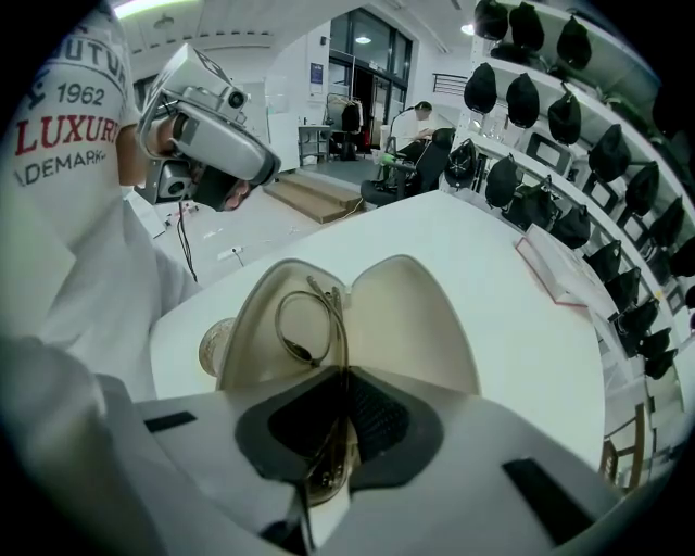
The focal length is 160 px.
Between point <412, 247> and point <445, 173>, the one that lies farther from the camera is point <445, 173>.
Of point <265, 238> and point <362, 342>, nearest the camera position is point <362, 342>.
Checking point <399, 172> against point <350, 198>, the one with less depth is point <399, 172>.
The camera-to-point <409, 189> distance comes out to 116.3 cm.
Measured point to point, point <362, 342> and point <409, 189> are 139.0 cm apart.
